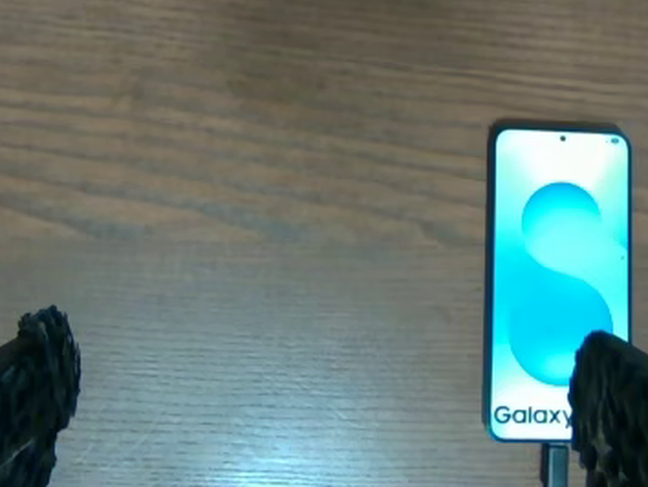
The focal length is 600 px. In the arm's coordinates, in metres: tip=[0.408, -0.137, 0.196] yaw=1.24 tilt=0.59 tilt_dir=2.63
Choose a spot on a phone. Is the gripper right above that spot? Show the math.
Phone: at (559, 163)
Going straight down, the gripper lands at: (271, 274)
Gap right in the image: about 0.146 m
Gap up in the image: about 0.058 m
Image right, in the arm's axes = (cos(yaw), sin(yaw)) = (cos(1.24), sin(1.24)) = (0.325, 0.946)
Image up, in the arm's axes = (-sin(yaw), cos(yaw)) = (-0.946, 0.325)
Move = gap right * image right + gap up * image up = 0.146 * (0.325, 0.946) + 0.058 * (-0.946, 0.325) = (-0.007, 0.157) m
Goal = tip + move = (0.408, -0.137) + (-0.007, 0.157) = (0.401, 0.020) m
Distance to move = sqrt((-0.007)^2 + 0.157^2) = 0.157 m
Lined up (within 0.02 m)? 0.157 >= 0.02, so no
